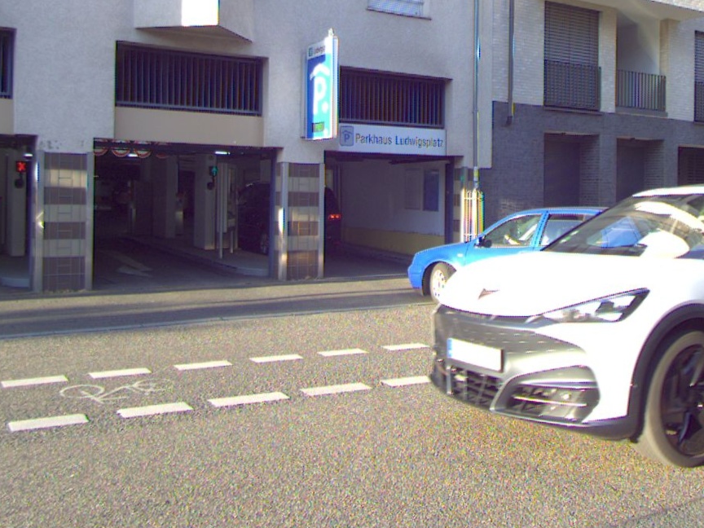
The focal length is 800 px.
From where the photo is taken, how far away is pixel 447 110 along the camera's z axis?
15836 millimetres

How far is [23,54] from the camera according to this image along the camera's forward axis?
11.9 meters

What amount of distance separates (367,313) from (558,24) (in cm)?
988

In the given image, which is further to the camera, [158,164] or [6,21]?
[158,164]

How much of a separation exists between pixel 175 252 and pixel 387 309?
8092 mm

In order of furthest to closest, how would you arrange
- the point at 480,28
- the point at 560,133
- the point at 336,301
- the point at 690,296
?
the point at 560,133, the point at 480,28, the point at 336,301, the point at 690,296

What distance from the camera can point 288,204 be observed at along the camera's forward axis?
46.7ft

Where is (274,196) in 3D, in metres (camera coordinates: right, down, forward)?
(-1.36, -1.16, 14.27)

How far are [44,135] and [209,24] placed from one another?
3.00m

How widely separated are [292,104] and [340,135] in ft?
3.86

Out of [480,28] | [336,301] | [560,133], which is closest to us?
[336,301]

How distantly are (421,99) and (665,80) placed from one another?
649 cm

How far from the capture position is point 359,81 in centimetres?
1671

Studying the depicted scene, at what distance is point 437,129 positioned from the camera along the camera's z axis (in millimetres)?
15930

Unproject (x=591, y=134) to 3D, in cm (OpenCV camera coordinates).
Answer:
(553, -288, 1803)

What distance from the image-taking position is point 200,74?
18080 millimetres

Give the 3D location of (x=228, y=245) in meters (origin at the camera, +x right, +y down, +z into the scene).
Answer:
(-2.66, -0.41, 17.66)

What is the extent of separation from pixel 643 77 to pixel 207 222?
440 inches

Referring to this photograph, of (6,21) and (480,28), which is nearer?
(6,21)

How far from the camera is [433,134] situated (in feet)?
52.1

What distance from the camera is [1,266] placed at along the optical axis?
45.2 ft

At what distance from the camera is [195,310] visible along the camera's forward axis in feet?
35.0
